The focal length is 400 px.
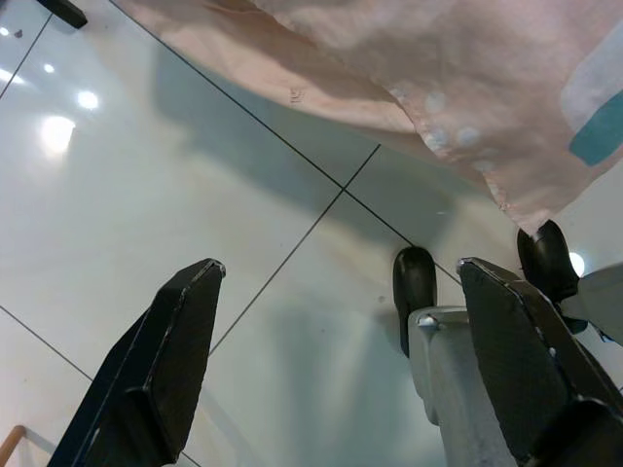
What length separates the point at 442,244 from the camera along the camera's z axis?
650 mm

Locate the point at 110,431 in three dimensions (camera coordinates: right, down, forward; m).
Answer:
(-0.033, 0.032, 0.064)

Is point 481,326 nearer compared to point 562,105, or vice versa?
point 481,326

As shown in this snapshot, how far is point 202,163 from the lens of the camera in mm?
666

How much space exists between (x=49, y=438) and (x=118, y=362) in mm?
850

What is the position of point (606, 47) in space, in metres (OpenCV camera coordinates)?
(0.141, -0.091, 0.191)

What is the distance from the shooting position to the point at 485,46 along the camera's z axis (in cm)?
19.8

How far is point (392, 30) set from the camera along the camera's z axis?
22.1cm

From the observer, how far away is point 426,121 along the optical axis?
0.262 metres

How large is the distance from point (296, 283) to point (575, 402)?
0.615 meters

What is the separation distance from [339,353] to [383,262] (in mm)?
170

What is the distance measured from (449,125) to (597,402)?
21.5 cm

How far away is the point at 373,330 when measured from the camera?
65.7 cm

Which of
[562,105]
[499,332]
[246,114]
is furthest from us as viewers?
[246,114]

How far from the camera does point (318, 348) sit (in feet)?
2.187

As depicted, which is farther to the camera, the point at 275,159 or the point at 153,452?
the point at 275,159

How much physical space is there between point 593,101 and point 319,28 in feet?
0.534

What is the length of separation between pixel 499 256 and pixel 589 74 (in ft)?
1.591

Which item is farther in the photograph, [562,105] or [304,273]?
[304,273]

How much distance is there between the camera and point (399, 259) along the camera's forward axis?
0.644m

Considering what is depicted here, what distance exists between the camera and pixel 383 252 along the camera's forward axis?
0.651 metres

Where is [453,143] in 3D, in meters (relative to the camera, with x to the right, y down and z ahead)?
(0.090, -0.059, 0.258)

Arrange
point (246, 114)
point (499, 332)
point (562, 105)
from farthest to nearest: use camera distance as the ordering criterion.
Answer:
point (246, 114)
point (562, 105)
point (499, 332)
